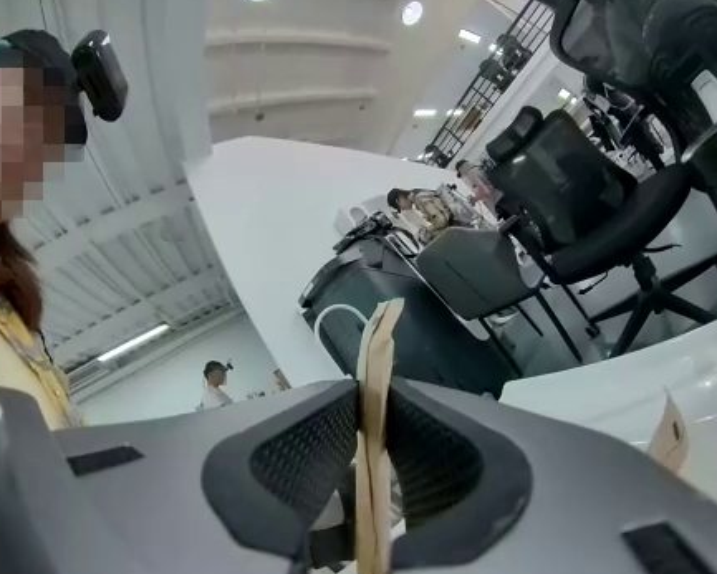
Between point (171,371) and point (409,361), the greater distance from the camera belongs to point (171,371).
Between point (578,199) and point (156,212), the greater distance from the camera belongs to point (156,212).
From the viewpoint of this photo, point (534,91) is 10.2 feet away.
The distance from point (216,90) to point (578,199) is 18.6 feet.
